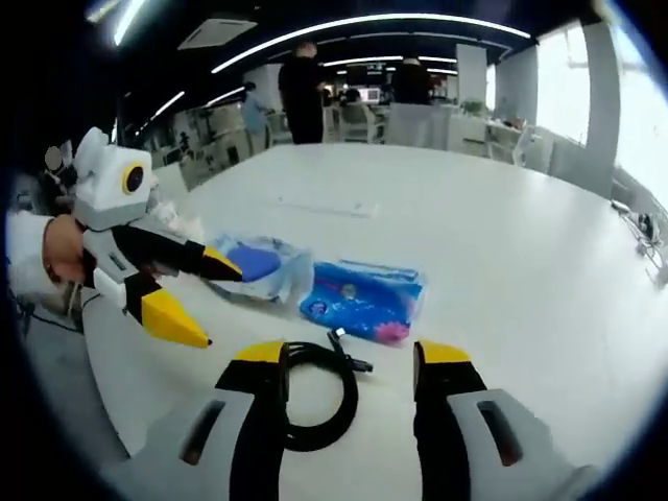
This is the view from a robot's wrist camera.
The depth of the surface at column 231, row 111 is 391 centimetres.
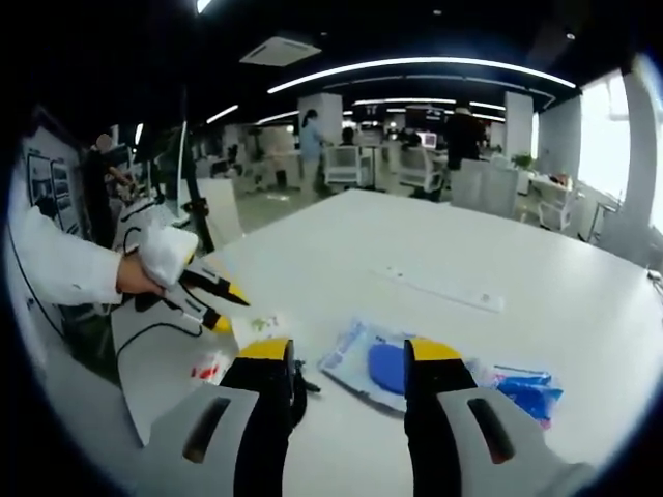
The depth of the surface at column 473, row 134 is 194 centimetres.
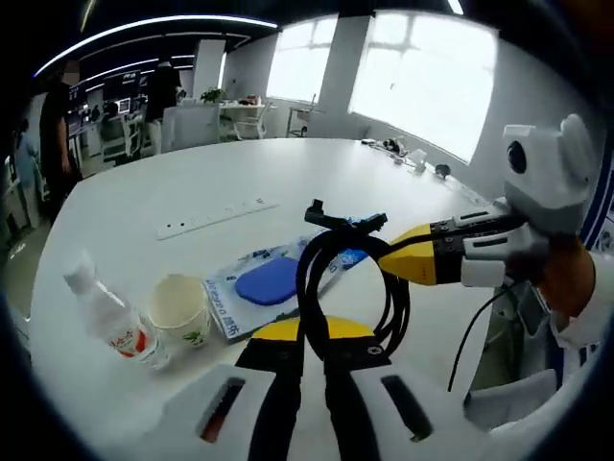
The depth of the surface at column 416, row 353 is 24 centimetres.
